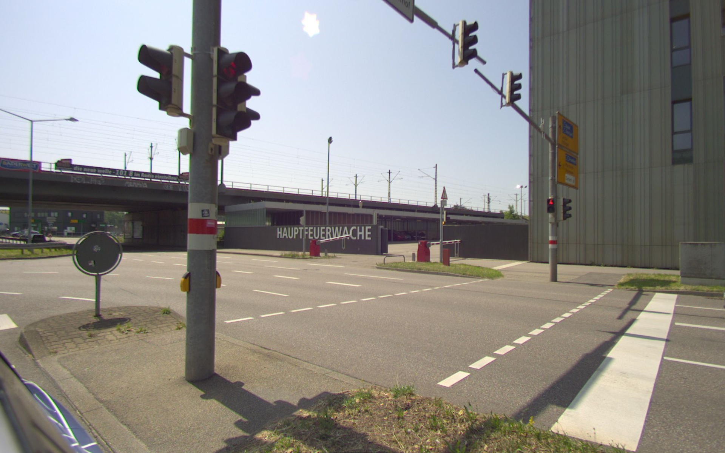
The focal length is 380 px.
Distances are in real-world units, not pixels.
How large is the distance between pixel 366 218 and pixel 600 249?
3363 centimetres

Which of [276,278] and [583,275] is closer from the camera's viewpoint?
[276,278]

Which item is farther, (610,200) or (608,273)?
(610,200)

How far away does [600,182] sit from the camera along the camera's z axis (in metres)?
19.6

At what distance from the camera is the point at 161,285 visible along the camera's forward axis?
442 inches

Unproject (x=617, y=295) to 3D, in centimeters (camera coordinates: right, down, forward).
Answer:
(737, 193, 1065)

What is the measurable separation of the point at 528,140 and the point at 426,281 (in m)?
12.6

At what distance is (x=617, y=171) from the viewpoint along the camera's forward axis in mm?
19167

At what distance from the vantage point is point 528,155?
22.0 meters

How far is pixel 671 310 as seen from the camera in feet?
27.2

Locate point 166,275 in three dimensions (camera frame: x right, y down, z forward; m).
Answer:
(-7.49, 1.91, 14.81)

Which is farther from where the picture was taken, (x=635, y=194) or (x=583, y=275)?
(x=635, y=194)

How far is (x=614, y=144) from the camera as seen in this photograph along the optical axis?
19.3 m

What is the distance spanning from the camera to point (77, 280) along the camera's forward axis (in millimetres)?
12475

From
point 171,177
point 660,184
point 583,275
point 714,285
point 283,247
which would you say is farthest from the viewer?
point 171,177

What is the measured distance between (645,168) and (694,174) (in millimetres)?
1806

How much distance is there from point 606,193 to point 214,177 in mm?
21283

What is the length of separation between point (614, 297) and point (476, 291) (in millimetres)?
3562

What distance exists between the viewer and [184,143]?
11.7ft

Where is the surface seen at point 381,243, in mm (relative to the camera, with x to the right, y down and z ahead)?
(1943, 1392, 29782)

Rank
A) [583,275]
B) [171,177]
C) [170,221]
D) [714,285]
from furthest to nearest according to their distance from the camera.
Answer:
[170,221], [171,177], [583,275], [714,285]

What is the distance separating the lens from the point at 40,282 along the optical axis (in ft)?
38.7

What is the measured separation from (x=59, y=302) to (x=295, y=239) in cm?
2757
